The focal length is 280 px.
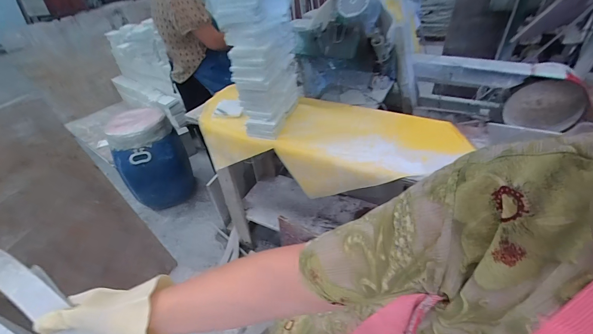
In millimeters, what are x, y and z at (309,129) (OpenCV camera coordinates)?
(41, -121, 905)

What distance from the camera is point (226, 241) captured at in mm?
1551

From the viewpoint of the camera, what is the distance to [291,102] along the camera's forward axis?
3.284 ft

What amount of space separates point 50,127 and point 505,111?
5.835ft

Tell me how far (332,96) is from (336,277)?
1068 millimetres

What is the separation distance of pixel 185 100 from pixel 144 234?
2.418ft

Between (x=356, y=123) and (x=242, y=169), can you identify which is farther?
(x=242, y=169)

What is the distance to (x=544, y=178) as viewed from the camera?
0.511 ft

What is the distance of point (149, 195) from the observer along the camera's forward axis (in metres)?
1.612

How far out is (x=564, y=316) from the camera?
14.8 cm

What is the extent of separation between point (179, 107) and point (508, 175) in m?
2.093

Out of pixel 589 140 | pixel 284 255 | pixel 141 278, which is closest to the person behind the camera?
pixel 284 255

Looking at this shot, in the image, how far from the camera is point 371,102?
4.031ft

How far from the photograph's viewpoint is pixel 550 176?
15.5 cm

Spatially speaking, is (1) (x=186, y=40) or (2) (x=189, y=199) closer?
(1) (x=186, y=40)

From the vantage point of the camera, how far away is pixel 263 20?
0.683 metres

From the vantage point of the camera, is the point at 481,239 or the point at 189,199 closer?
the point at 481,239

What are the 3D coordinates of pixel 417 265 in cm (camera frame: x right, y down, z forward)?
(9.0, 7.3, 20.8)

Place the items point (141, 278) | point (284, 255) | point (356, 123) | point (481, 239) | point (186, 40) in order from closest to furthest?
1. point (481, 239)
2. point (284, 255)
3. point (356, 123)
4. point (141, 278)
5. point (186, 40)

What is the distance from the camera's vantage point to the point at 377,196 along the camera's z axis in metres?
1.305

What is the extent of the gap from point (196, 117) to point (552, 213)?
104.7 cm

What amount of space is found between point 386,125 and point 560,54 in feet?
5.209

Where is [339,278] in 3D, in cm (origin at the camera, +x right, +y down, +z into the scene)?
(3.8, 9.8, 24.5)
